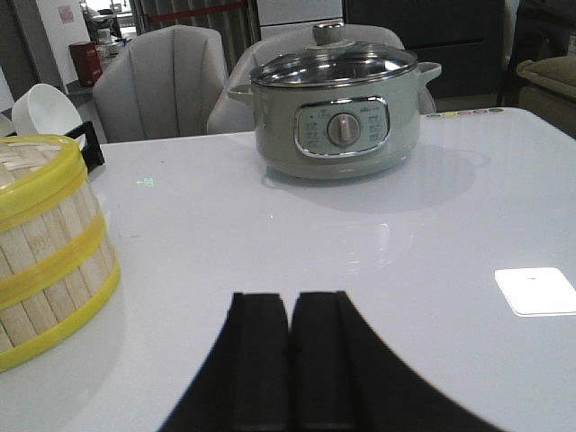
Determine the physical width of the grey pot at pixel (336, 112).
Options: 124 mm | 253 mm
253 mm
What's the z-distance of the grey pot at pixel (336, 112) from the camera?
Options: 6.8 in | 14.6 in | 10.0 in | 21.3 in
21.3 in
